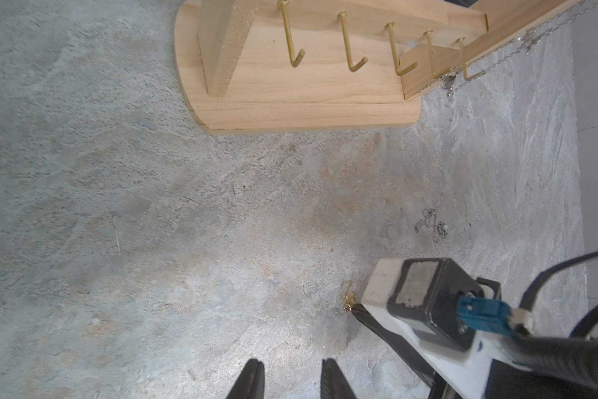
Input: Estimate how much forward motion is left before the fingertips draw even with the gold hook at <284, 0>. [inches]
Output: 4.0
Input: Tell me the up/down offset of the gold hook at <284, 0> relative to the end effector's line of sight in the wrist image. [inches] Count down as positive.
Output: -4.9
